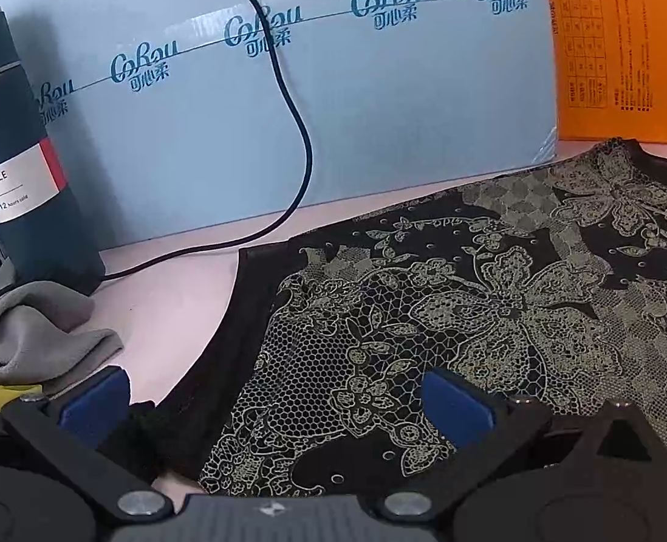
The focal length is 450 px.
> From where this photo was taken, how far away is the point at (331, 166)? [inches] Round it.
About 13 in.
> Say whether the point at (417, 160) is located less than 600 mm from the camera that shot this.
Yes.
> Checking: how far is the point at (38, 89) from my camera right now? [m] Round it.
About 0.26 m.
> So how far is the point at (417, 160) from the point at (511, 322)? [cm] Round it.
About 15 cm.
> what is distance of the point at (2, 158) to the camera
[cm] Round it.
About 23 cm.
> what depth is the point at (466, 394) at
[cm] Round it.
About 11 cm.
